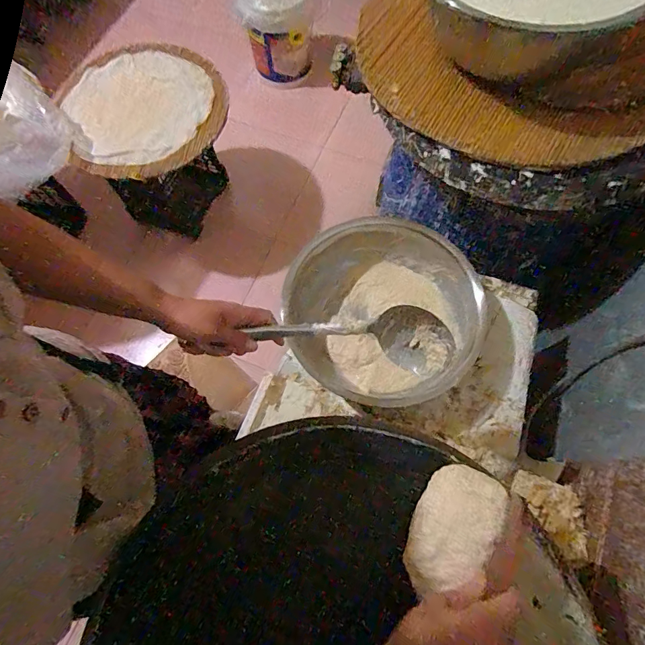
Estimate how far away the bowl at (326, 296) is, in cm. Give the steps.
Endpoints: (281, 312), (486, 312)
Real size ~ 42.8 cm
Size in the image = 486 - 281 = 205 px
Focal length ~ 400 px
Distance = focal length * real size / size in the image = 400 * 42.8 / 205 = 83.5 cm
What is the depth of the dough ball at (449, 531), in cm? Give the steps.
Endpoints: (476, 470), (419, 599)
Real size ~ 15.2 cm
Size in the image = sqrt((476 - 419)**2 + (599 - 470)**2) = 141 px
Distance = focal length * real size / size in the image = 400 * 15.2 / 141 = 43.1 cm
